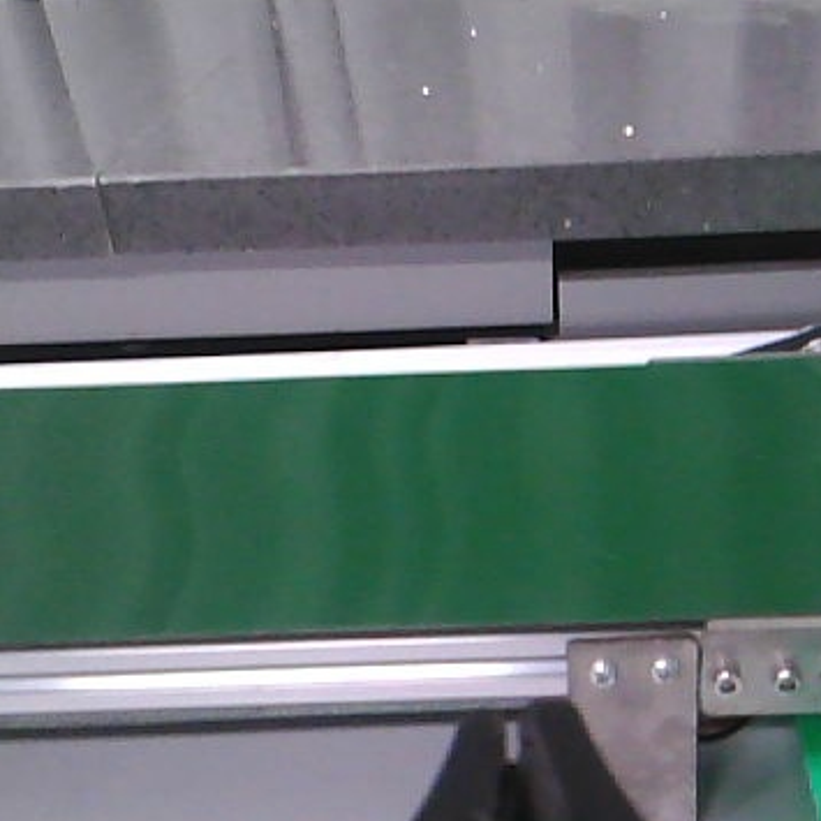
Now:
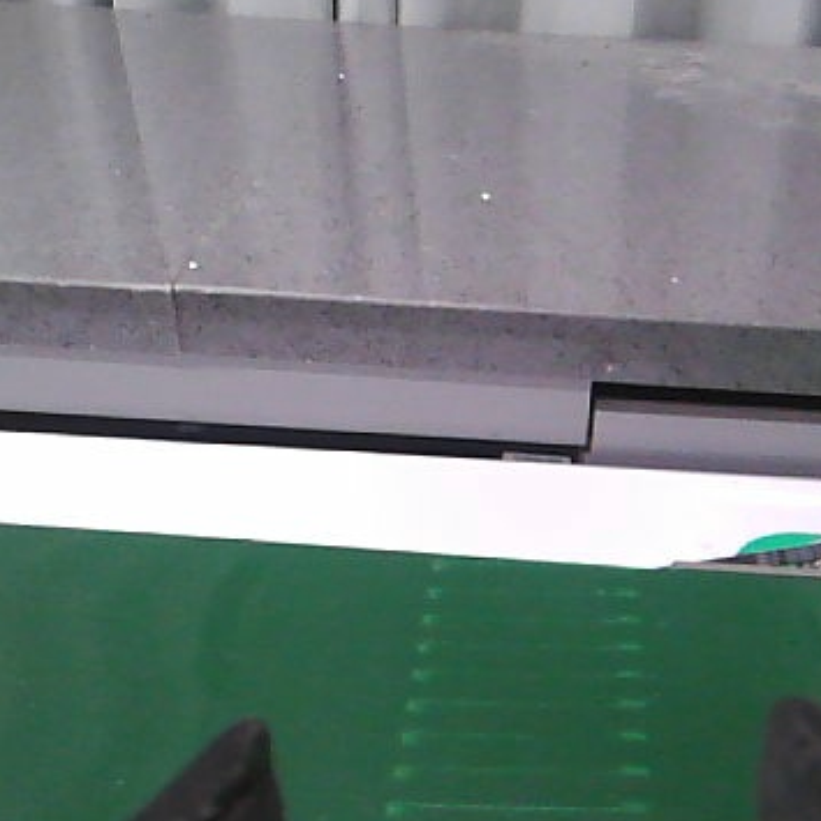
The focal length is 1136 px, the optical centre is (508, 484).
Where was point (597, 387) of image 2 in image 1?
[558, 250]
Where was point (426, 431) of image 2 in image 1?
[385, 323]
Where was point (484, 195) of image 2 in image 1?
[425, 90]
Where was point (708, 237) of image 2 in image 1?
[661, 100]
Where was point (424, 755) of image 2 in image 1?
[388, 538]
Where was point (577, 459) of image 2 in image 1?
[545, 337]
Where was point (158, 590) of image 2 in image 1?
[89, 432]
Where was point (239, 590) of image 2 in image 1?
[178, 424]
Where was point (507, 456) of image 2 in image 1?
[471, 341]
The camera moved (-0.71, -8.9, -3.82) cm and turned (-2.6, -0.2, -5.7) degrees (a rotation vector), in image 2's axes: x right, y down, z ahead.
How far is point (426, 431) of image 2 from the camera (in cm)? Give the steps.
In image 1: (385, 323)
Lens distortion: small
With the camera's turn undone = (385, 323) rotated by (2.6, 0.2, 5.7) degrees = (407, 259)
Disparity in y = 259 − 431 = -172 px
Pixels from centre = 259 − 484 = -225 px
Depth = (focal length × move down − pixels from centre × move ahead) / disparity = (1136 × (-8.9) − (-225) × (-3.82)) / (-172) = (-10110.4 − 859.5) / (-172) = -10969.9 / (-172) = 63.8 cm
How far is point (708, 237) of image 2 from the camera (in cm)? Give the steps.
In image 1: (661, 100)
Lens distortion: small
With the camera's turn undone = (661, 100) rotated by (2.6, 0.2, 5.7) degrees = (708, 59)
Disparity in y = 59 − 237 = -178 px
Pixels from centre = 59 − 484 = -425 px
Depth = (focal length × move down − pixels from centre × move ahead) / disparity = (1136 × (-8.9) − (-425) × (-3.82)) / (-178) = (-10110.4 − 1623.5) / (-178) = -11733.9 / (-178) = 65.9 cm
